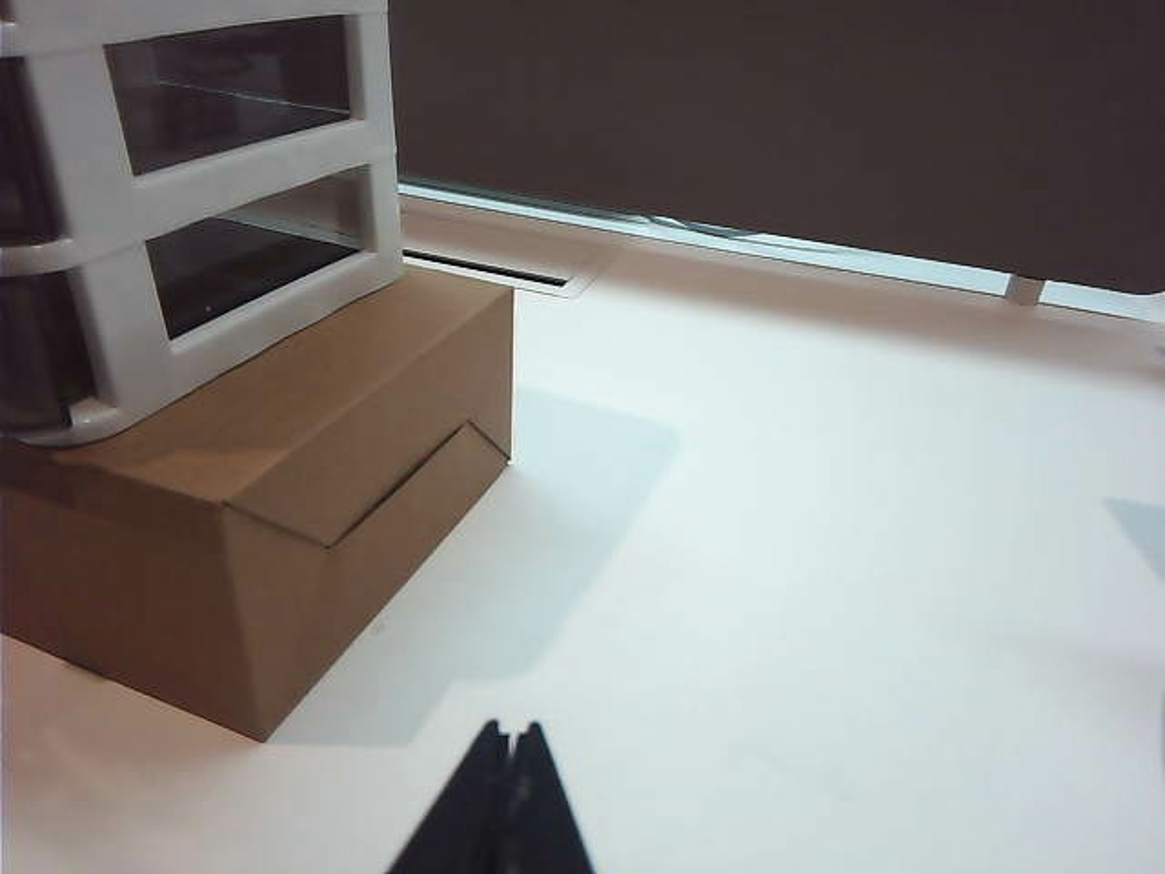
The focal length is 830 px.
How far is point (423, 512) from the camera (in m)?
0.317
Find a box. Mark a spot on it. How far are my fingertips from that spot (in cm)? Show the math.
Where the fingertips would meet: pixel (515, 756), depth ≈ 9.6 cm
Box: pixel (201, 556), depth ≈ 22.1 cm
Ahead = object depth - fingertip depth = 22.1 - 9.6 = 12.5 cm
Right of the fingertips ≈ -9.5 cm
Down from the fingertips ≈ -0.5 cm
Distance = √(ahead² + right² + down²) = √(12.5² + (-9.5)² + (-0.5)²) = 15.7 cm
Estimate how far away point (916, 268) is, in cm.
65.9
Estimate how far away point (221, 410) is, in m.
0.247
